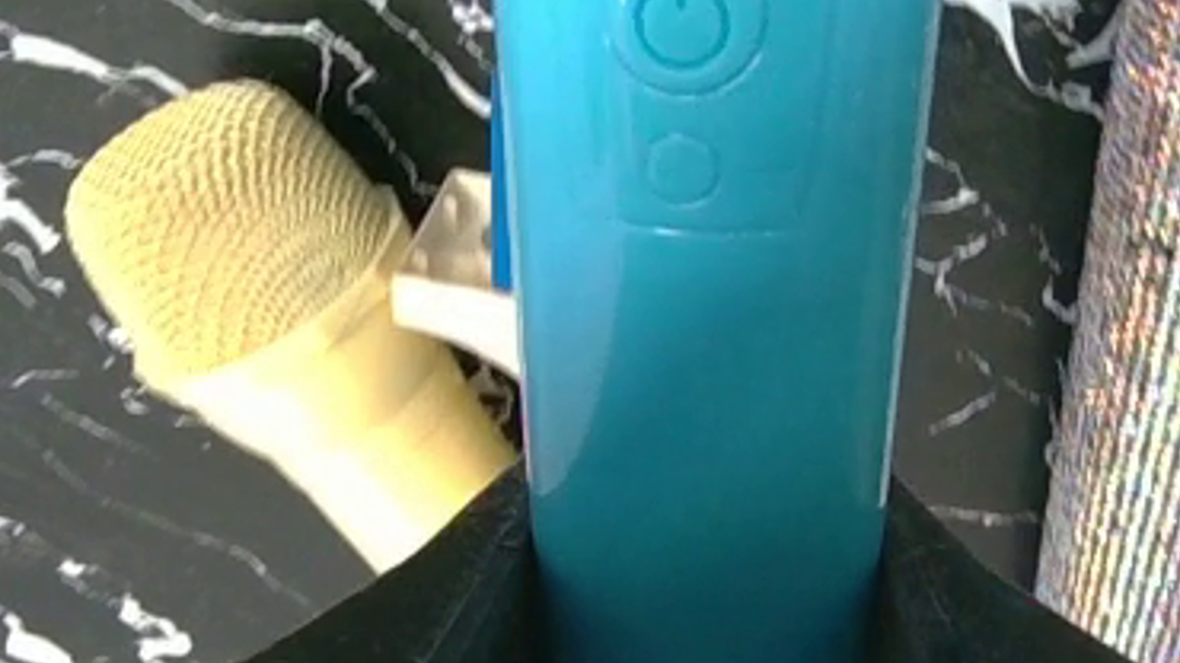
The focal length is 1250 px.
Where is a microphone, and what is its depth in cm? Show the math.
Position in the image: (240, 247)
Edge pixels: (197, 414), (400, 211)
Size in the image = sqrt((400 - 197)^2 + (414 - 211)^2) = 287 px
True size: about 4.6 cm
Depth = focal length * true size / size in the image = 1250 * 4.6 / 287 = 20.0 cm
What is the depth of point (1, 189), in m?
0.24
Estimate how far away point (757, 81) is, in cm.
8.8
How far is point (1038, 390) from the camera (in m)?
0.23
